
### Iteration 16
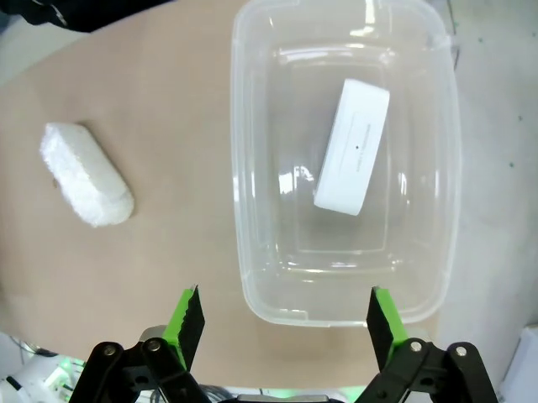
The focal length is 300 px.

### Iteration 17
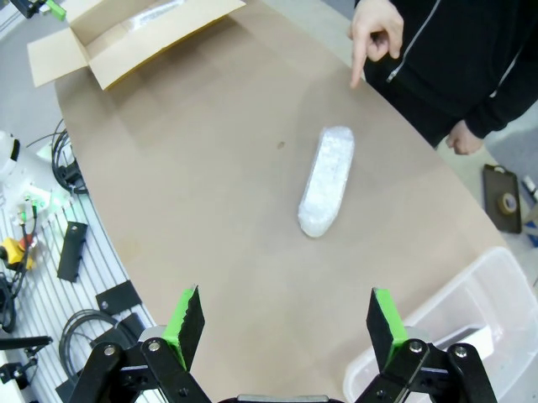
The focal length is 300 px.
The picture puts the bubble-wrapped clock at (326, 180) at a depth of 43.6 cm.
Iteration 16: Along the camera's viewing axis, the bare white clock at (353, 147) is 28.5 cm out.
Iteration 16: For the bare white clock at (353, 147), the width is 4.9 cm.
